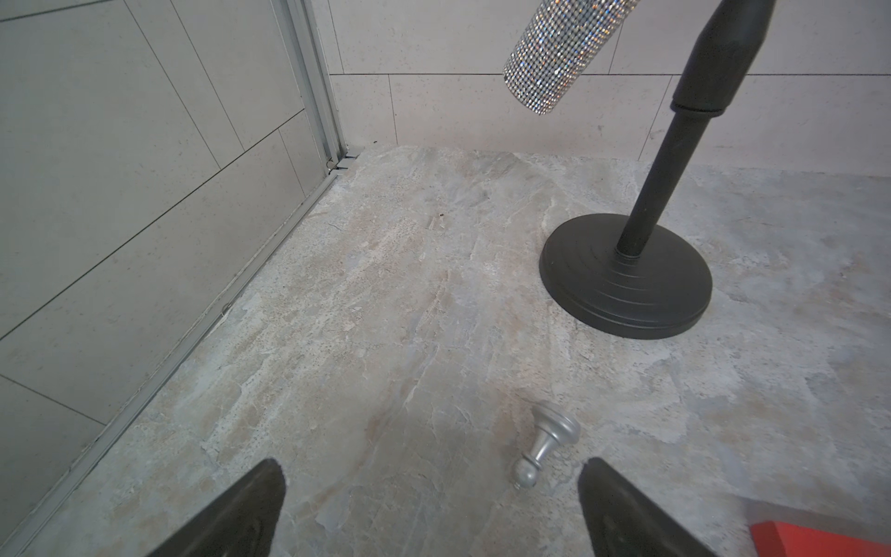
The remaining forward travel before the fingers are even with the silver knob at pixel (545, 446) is 4.0 centimeters.
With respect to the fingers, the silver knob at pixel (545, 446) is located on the right.
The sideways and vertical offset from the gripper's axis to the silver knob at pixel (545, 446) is 5.5 centimeters to the right and 4.2 centimeters down.
